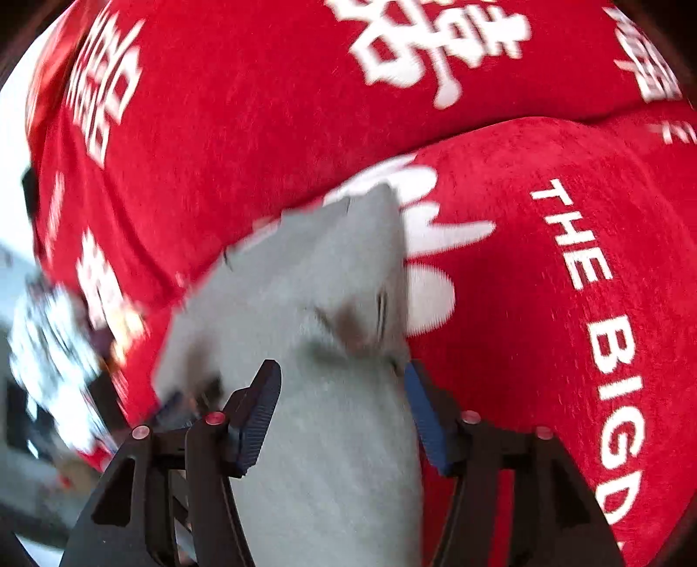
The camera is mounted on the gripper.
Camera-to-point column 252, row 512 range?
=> About 16.5 centimeters.
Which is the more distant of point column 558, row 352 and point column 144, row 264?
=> Point column 144, row 264.
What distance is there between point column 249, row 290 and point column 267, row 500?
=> About 23.0 centimeters.
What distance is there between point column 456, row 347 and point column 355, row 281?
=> About 8.8 centimeters.
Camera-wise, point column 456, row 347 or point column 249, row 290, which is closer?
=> Point column 456, row 347.
